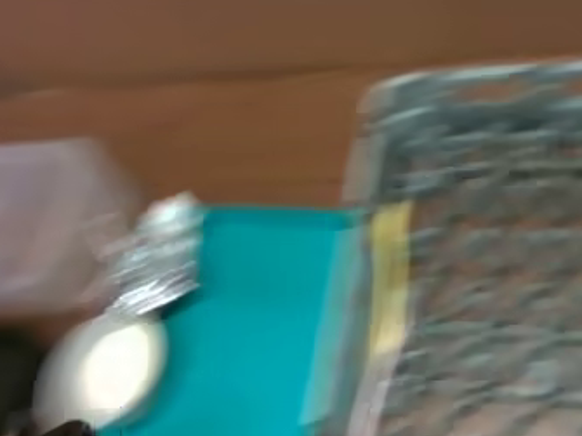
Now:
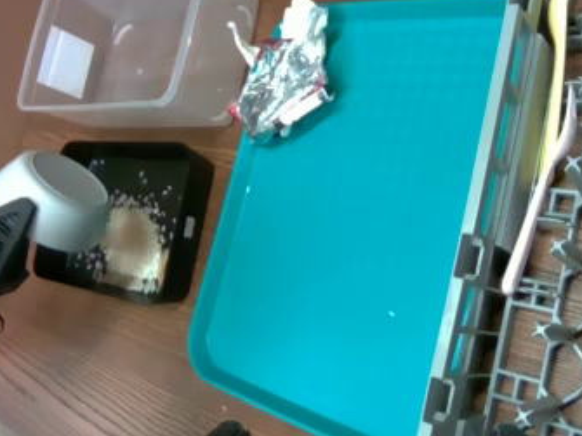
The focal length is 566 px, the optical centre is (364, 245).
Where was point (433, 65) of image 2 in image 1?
[294, 264]
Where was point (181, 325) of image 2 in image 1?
out of view
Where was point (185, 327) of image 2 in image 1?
out of view
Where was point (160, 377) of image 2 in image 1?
out of view
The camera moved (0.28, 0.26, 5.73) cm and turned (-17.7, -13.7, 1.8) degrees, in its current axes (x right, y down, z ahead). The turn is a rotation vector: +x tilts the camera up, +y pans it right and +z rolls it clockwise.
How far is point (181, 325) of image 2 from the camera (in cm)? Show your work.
Match in image 1: out of view, so can't triangulate
Depth by eye ≈ 64.0 cm
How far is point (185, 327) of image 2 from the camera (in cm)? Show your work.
Match in image 1: out of view, so can't triangulate
Depth by eye ≈ 63.6 cm
